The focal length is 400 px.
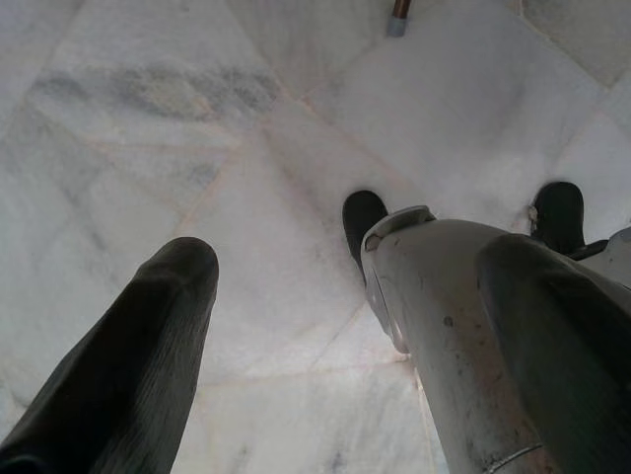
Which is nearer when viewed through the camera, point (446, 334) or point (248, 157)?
point (446, 334)

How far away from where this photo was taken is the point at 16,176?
1.975 feet

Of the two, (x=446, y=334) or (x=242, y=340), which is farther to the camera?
(x=242, y=340)

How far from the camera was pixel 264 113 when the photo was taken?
573 millimetres

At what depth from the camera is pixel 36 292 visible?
624mm

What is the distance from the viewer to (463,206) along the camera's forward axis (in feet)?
1.908

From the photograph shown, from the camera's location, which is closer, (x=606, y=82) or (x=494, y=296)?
(x=494, y=296)

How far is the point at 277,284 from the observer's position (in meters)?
0.604

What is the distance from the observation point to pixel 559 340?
0.069 metres

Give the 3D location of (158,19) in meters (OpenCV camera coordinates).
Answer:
(-0.229, -0.312, 0.566)

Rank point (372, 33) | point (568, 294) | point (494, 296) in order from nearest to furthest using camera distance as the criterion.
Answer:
1. point (568, 294)
2. point (494, 296)
3. point (372, 33)

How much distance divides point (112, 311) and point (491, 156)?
1.945 feet

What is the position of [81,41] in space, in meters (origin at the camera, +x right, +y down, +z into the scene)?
(-0.343, -0.283, 0.573)

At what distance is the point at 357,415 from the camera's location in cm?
62.4

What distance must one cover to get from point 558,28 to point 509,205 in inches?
9.95

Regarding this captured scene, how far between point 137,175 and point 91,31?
0.214 metres

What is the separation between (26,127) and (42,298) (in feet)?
0.856

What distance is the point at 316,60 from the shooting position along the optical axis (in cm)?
56.2

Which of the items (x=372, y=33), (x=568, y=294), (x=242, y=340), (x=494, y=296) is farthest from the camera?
(x=242, y=340)

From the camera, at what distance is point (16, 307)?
0.628 meters

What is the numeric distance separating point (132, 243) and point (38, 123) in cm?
22.2

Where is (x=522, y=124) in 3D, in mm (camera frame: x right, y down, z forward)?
(288, -161, 566)

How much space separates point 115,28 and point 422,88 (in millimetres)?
446
